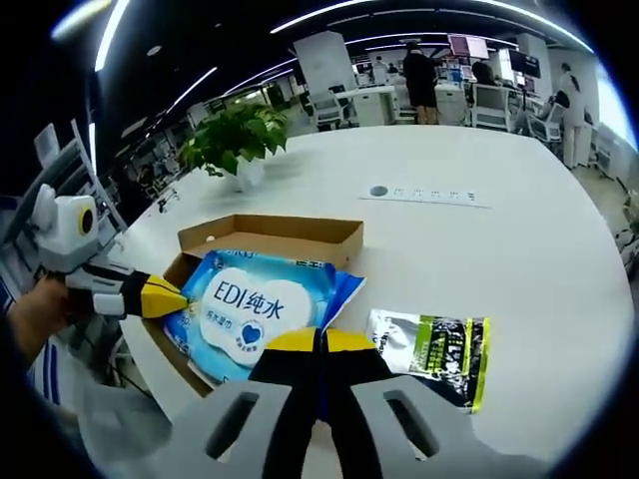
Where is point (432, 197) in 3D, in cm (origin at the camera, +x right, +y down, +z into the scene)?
(23.4, -8.0, 38.7)

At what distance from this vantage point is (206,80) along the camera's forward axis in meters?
4.167

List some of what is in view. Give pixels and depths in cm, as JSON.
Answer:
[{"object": "box", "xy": [269, 231], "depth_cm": 41.5}, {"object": "potted plant", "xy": [235, 135], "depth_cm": 53.8}, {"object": "socket strip", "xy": [424, 195], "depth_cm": 39.9}]

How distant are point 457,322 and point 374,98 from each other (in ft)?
9.987

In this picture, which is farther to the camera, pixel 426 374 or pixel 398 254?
pixel 398 254

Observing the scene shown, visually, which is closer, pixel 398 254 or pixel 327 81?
pixel 398 254

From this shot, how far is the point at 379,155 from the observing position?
60.1 centimetres

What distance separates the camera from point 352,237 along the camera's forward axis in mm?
266

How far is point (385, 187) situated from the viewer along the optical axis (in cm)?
46.0

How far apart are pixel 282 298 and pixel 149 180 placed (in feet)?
20.132

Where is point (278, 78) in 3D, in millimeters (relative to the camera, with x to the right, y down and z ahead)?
(-1185, -4435, 4617)

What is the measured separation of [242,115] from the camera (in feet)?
1.751

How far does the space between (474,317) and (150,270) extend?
802mm

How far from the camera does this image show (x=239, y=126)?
52.9cm

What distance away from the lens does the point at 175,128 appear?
15.178ft

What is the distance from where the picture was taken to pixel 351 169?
574 millimetres

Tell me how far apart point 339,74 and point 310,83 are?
82.9cm

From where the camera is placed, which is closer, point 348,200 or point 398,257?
point 398,257
